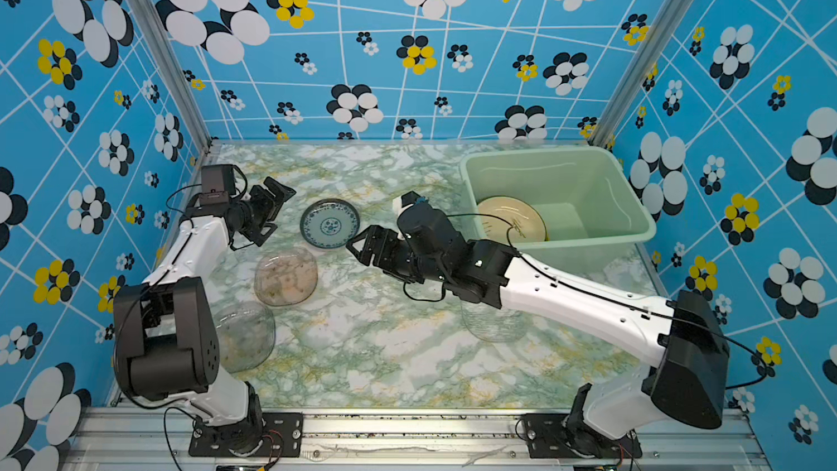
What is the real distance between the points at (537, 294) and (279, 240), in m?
0.681
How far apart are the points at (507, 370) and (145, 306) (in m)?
0.680
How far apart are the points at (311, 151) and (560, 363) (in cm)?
81.5
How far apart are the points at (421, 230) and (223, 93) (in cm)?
80.9
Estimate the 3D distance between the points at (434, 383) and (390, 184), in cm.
51.0
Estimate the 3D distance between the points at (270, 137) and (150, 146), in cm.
35.1
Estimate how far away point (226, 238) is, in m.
0.647
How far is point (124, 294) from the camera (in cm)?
45.9
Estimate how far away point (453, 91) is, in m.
1.145
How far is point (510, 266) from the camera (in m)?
0.536
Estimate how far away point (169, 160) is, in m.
1.092
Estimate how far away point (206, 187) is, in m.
0.715
